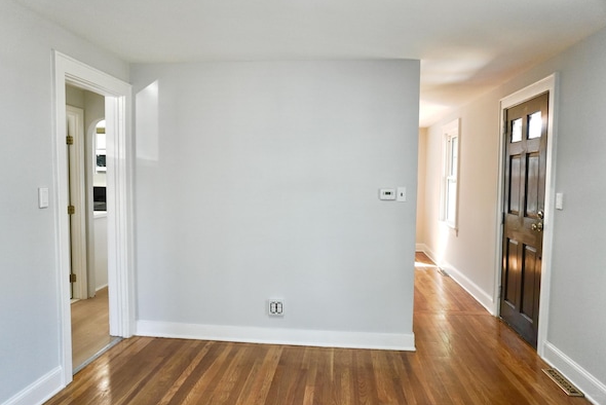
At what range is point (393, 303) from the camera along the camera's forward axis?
10.3 ft

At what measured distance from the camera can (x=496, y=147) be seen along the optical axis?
3.95 m

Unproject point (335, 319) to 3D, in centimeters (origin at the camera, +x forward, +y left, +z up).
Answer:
(317, -27, -99)

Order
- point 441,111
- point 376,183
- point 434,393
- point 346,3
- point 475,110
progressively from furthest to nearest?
point 441,111, point 475,110, point 376,183, point 434,393, point 346,3

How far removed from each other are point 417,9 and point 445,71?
1350mm

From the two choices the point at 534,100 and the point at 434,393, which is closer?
the point at 434,393

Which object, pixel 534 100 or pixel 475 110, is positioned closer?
pixel 534 100

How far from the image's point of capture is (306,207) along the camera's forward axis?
3157 mm

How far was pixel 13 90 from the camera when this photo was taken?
2.08m

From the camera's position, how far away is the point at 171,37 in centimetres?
260

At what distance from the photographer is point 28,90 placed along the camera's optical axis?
217 centimetres

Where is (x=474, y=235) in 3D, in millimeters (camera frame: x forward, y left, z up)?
(4586, -2063, -405)

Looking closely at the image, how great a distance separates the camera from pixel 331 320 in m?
3.18

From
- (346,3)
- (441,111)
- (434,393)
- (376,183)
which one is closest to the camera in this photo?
(346,3)

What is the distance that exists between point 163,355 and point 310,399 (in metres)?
1.29

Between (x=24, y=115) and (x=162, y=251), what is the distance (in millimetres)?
1518

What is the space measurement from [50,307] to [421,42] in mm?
3042

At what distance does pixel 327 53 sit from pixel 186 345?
2.63 m

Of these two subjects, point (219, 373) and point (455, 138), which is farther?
point (455, 138)

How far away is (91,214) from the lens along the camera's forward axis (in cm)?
426

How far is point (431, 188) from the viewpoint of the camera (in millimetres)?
6735

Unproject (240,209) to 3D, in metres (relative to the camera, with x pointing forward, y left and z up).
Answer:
(3.20, 0.53, -0.06)

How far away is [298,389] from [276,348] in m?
0.63
